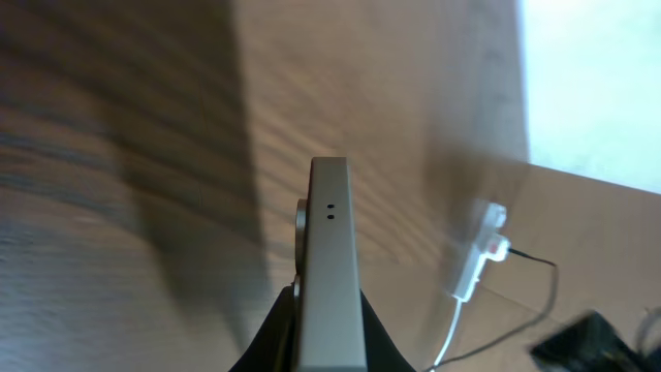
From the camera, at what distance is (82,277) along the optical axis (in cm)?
11.2

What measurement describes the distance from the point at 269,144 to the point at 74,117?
0.078 meters

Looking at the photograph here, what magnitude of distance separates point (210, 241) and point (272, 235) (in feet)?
0.128

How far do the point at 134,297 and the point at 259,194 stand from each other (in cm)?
6.7

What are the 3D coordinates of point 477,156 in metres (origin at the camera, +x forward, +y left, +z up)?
(0.487, -0.210, 0.043)

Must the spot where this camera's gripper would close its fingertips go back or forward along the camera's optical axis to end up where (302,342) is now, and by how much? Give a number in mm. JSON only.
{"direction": "back", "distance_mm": 32}

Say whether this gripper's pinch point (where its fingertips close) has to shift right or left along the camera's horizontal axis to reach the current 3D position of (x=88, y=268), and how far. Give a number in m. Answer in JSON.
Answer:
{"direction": "left", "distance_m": 0.082}

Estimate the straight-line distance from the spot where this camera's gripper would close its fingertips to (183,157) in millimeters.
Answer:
79

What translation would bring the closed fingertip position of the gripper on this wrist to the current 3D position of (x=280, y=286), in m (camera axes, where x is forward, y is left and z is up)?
(0.107, 0.031, -0.027)

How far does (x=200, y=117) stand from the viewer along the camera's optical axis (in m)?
0.128

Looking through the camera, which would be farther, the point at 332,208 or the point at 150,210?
the point at 150,210

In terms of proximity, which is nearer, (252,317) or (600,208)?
(252,317)

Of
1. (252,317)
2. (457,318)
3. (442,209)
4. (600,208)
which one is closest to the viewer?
(252,317)

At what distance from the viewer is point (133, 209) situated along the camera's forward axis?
0.119 meters

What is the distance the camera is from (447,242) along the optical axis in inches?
19.82

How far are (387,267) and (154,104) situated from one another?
0.274 meters

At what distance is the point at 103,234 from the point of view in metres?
0.113

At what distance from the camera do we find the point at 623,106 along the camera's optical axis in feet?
1.823

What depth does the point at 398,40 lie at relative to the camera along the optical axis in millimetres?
223

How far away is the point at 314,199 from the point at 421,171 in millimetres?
259

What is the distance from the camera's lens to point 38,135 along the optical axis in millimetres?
92

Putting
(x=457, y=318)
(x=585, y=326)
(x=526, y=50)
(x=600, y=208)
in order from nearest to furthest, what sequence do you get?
(x=585, y=326)
(x=526, y=50)
(x=457, y=318)
(x=600, y=208)

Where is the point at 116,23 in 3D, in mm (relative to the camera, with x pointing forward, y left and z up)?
(98, 64, 48)

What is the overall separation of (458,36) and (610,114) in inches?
18.97

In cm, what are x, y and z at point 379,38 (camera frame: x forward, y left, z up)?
(20.5, -2.8, 9.0)

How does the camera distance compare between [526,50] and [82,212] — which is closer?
[82,212]

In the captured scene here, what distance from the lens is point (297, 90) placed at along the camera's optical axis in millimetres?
164
